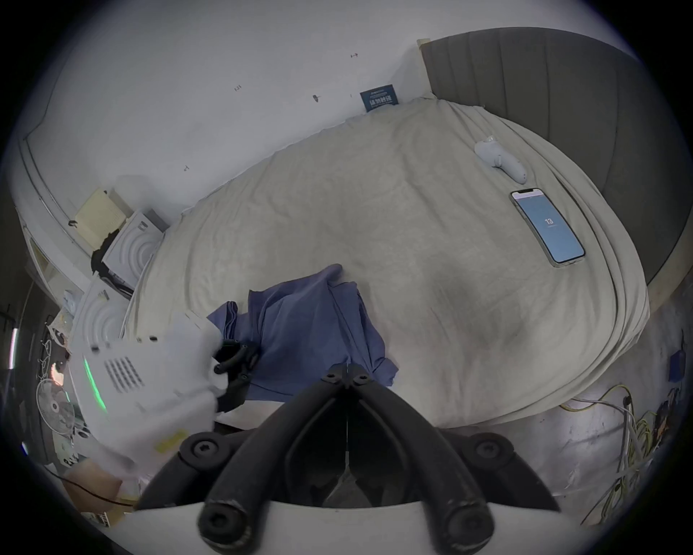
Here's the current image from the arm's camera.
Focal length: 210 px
**Question:** Is the distance from the camera to the white controller at (501, 159) smaller than the distance from the camera to the surface at (516, 245)? (Y/N)
**Answer:** N.

**Question:** Looking at this photo, would you say the surface at (416, 317) is nearer to the camera than the surface at (395, 220)? (Y/N)
**Answer:** Y.

**Question:** Which is at a greater distance from the camera, the surface at (197, 125) or the surface at (513, 292)? Tell me briefly.
**Answer:** The surface at (197, 125) is farther.

**Question:** Depth to the surface at (498, 278), please. Report lengths in mm. Tell me briefly.
**Answer:** Depth: 198 millimeters.

**Question:** Depth to the surface at (222, 136), please. Report lengths in mm. Tell me briefly.
**Answer:** 888 millimeters from the camera.

**Question:** dist the surface at (197, 125) to the white controller at (501, 159)? Report lengths in mm. Tell me briefly.
**Answer:** I'd say 1469 millimeters.

